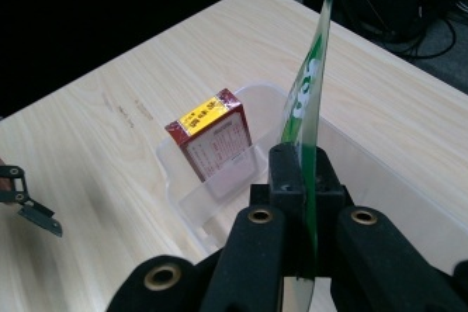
The yellow-and-maroon box sits 0.239 m from the camera.
The width across the yellow-and-maroon box works out to 0.057 m.
